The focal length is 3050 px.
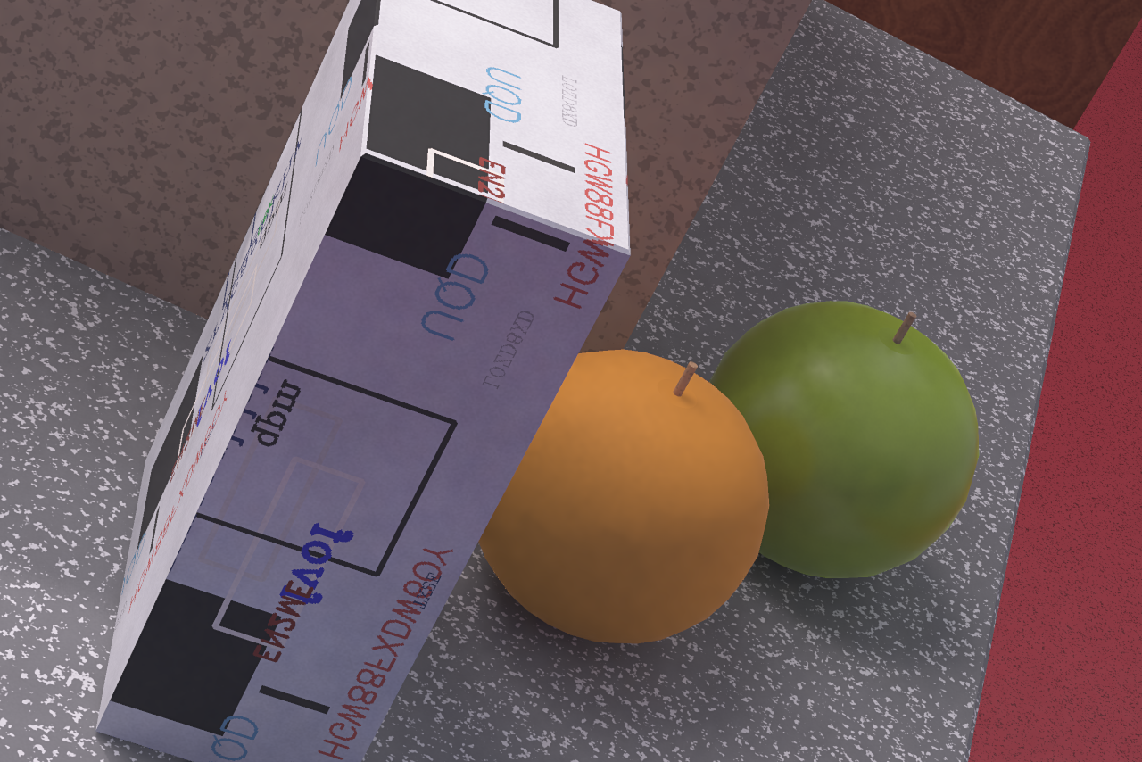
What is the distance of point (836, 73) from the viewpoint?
3.902 ft

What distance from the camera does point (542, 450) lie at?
0.802 metres

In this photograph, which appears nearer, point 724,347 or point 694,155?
point 694,155

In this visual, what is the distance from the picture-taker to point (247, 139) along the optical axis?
0.852 m

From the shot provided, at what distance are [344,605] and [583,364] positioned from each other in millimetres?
136

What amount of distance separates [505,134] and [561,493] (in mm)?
151

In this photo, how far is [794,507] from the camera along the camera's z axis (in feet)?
2.848

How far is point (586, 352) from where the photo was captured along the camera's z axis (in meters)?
0.874

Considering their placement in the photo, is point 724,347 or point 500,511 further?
point 724,347

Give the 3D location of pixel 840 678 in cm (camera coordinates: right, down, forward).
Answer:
(7.8, 8.6, 87.7)

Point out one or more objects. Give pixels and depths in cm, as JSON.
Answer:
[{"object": "box", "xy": [371, 375], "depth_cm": 67.2}]

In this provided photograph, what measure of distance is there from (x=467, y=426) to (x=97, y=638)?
13.5 centimetres

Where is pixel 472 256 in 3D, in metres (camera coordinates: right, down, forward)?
(-0.021, -0.027, 0.654)

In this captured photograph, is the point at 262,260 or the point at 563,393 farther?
the point at 563,393

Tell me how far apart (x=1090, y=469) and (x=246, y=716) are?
2028 mm

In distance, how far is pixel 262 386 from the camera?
2.210 feet

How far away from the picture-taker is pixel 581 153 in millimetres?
678

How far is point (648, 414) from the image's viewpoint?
2.636 ft
